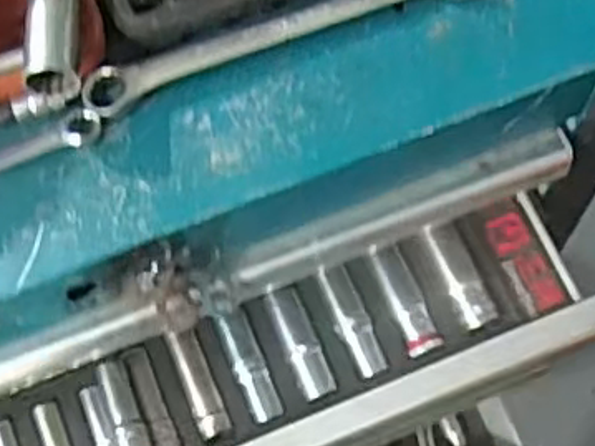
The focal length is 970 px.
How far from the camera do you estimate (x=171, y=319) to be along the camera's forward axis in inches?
20.36

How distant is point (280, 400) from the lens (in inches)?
23.73

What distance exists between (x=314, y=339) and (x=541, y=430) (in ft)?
2.604

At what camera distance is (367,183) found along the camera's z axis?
1.820ft

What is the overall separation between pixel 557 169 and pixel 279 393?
0.714 feet

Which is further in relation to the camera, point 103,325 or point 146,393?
point 146,393

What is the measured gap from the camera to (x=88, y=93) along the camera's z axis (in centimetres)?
49.5

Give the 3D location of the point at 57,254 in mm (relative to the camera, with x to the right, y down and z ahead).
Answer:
(-116, 15, 471)

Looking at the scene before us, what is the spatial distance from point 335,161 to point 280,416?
189mm

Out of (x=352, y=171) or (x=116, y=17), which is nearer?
(x=116, y=17)

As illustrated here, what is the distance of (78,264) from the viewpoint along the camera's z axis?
18.58 inches

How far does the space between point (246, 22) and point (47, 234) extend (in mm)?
147

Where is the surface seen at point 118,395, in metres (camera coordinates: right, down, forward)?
(-0.111, 0.106, 0.598)

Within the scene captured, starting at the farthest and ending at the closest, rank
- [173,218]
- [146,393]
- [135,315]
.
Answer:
[146,393], [135,315], [173,218]

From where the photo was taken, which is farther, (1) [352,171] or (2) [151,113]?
(1) [352,171]

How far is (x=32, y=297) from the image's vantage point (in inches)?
18.85

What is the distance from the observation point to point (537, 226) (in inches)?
24.72

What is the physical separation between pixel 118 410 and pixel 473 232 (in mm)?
251

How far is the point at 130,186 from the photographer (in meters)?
0.485

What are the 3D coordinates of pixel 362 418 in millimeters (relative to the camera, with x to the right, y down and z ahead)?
(40, 122, 598)

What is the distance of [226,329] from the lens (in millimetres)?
614

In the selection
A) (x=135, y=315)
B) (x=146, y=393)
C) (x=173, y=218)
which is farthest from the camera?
(x=146, y=393)

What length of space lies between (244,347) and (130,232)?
0.537 feet
